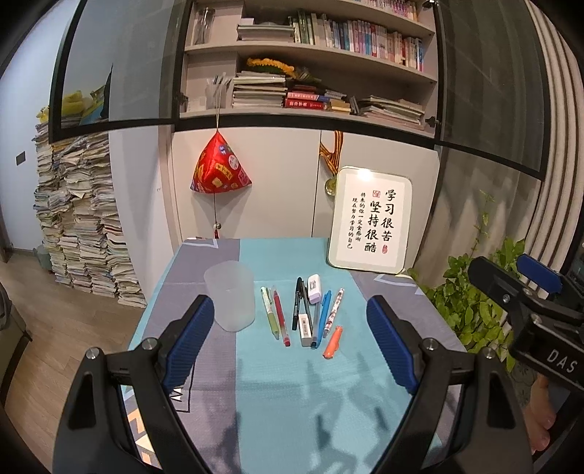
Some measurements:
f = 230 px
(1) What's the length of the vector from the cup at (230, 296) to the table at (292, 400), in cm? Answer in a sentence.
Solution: The 3D distance between the cup at (230, 296) and the table at (292, 400) comes to 17.0 centimeters.
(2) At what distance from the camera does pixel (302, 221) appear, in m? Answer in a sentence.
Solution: Pixel (302, 221) sits 0.843 meters from the camera.
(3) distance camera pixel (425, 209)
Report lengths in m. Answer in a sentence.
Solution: Pixel (425, 209) appears at a camera distance of 0.876 meters.
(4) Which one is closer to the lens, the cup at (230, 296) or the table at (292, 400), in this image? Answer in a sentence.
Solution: From the camera's viewpoint, the closer of the cup at (230, 296) and the table at (292, 400) is the table.
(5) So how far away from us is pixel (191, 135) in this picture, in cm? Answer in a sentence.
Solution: From the lens, pixel (191, 135) is about 64.8 centimeters away.
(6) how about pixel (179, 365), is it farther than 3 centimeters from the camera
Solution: Yes
